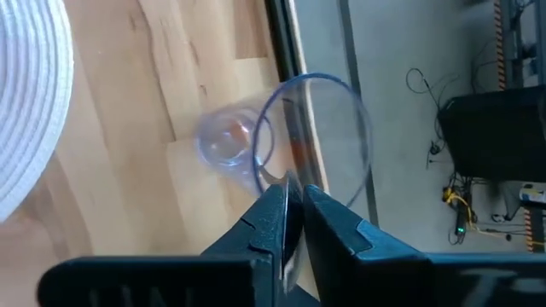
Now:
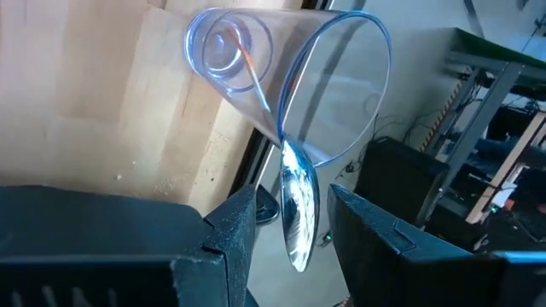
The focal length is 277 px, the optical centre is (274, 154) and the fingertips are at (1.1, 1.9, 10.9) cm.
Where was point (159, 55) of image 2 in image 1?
[190, 171]
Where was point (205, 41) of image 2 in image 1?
[211, 142]
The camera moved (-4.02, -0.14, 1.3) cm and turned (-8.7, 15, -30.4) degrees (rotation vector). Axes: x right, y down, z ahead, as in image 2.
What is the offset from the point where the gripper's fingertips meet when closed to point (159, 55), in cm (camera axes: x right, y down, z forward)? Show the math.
Same point in image 1: (190, 171)
Lens distortion: small
Corrected for the turn = (190, 171) rotated by (8.7, -15, 30.4) degrees = (119, 58)
Disparity in x = 119 - 159 = -40 px
Pixels from centre = 119 - 274 = -155 px
Depth = (focal length * move right - pixels from centre * move ahead) / disparity = (277 * (-4.02) - (-155) * 1.3) / (-40) = (-1113.54 - (-201.5)) / (-40) = -912.04 / (-40) = 22.8 cm
Right of the camera ≈ -9.5 cm
Down from the camera ≈ -8.3 cm
From the fingertips = (right, down, depth) - fingertips = (-9.5, -8.3, 22.8) - (1.1, 1.9, 10.9) = (-10.6, -10.2, 11.9) cm
If I closed now, would that point be between the fingertips? no
